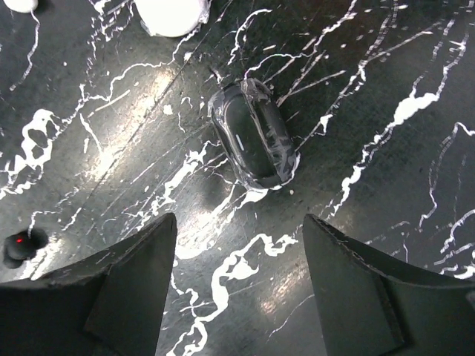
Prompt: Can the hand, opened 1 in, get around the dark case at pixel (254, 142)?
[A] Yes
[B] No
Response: B

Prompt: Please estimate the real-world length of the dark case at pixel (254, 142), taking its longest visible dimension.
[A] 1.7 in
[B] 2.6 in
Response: B

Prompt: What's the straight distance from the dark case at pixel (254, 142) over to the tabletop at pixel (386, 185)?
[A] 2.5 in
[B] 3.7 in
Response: B

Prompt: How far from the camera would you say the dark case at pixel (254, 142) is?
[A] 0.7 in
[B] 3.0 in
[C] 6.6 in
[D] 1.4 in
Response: C

